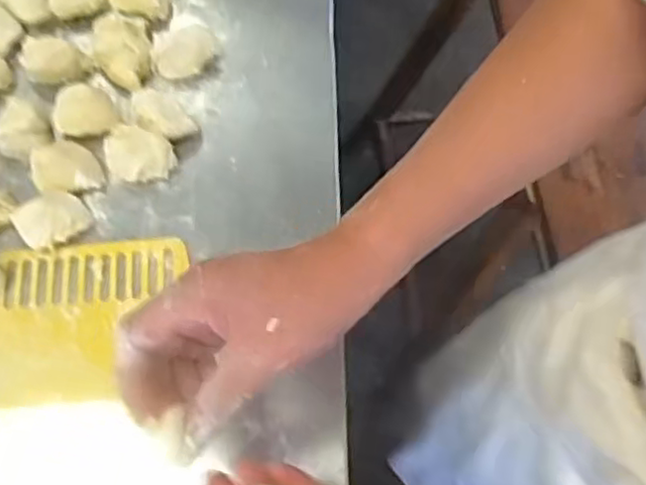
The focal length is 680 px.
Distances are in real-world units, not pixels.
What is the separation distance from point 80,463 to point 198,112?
28.3 cm

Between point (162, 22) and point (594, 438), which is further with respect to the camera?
point (162, 22)

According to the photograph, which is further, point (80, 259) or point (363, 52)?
point (363, 52)

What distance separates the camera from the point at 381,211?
372mm

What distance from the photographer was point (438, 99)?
4.456 feet

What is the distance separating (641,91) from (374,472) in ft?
3.230

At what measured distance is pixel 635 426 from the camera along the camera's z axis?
383 millimetres

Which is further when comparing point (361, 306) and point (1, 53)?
point (1, 53)

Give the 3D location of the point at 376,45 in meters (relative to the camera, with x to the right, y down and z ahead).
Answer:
(0.134, -0.505, 1.754)

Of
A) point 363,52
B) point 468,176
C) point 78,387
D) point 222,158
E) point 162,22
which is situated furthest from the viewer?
point 363,52

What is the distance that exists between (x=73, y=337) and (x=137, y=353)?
0.160 metres

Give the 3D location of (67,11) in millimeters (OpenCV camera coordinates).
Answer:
(-223, -202, 579)

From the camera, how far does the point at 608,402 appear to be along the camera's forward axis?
396 millimetres

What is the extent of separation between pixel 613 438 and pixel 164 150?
364 millimetres

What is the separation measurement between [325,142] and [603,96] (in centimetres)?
22.1

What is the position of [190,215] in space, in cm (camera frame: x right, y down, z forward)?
(-10.3, -2.1, 52.1)

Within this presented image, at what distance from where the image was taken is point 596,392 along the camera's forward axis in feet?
1.321

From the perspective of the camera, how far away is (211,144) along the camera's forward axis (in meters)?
0.546

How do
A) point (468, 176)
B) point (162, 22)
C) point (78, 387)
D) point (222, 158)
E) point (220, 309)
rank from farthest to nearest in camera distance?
point (162, 22) > point (222, 158) > point (78, 387) > point (468, 176) > point (220, 309)

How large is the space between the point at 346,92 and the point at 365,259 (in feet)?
4.842

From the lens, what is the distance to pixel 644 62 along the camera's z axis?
1.263 ft

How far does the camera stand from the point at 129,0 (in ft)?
1.921

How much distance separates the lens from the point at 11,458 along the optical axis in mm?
452
